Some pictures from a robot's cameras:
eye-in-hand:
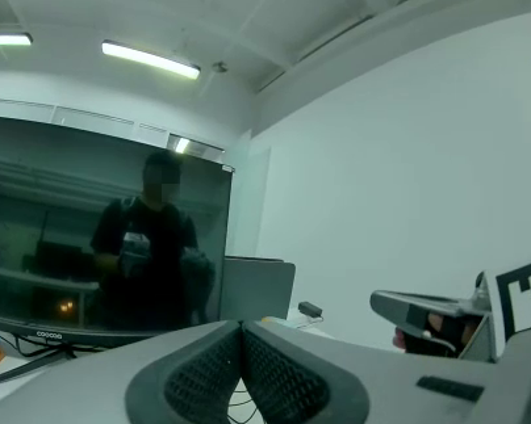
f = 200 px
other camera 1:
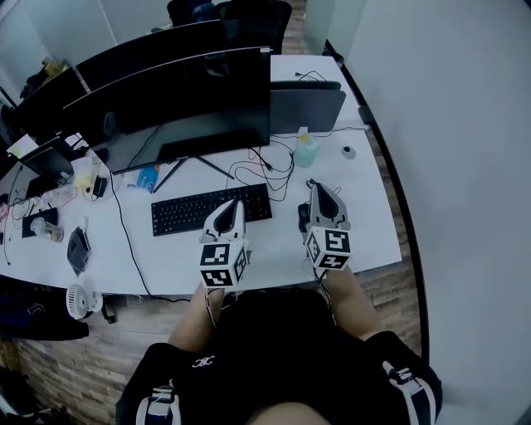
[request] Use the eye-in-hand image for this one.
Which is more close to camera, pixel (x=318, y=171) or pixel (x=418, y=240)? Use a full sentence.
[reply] Between pixel (x=418, y=240) and pixel (x=318, y=171), the nearer to the camera turns out to be pixel (x=418, y=240).
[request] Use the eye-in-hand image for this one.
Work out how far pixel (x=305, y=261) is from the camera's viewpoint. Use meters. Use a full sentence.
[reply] In camera coordinates, pixel (x=305, y=261) has a depth of 2.02 meters.
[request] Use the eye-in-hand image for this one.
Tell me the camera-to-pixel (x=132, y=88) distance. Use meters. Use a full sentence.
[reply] Measured from the camera, pixel (x=132, y=88) is 2.66 meters away.
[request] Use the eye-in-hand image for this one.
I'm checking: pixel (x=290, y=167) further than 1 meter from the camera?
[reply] yes
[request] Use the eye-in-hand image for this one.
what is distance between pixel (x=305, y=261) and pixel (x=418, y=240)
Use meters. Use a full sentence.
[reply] The estimated distance from pixel (x=418, y=240) to pixel (x=305, y=261) is 1.07 meters.
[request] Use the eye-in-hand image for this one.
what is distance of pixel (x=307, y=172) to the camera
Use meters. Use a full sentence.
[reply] The camera is separated from pixel (x=307, y=172) by 2.24 meters.
